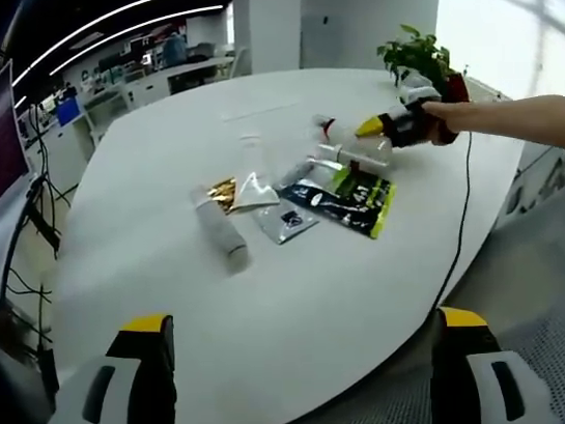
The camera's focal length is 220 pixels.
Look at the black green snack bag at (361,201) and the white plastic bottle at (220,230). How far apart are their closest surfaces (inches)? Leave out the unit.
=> 4
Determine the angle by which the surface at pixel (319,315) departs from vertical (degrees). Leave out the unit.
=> 90
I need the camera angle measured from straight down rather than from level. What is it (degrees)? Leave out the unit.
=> 44
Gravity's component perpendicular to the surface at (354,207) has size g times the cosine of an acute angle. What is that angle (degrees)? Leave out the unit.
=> 2
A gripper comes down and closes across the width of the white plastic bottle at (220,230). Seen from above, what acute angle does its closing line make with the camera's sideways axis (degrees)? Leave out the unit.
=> 36
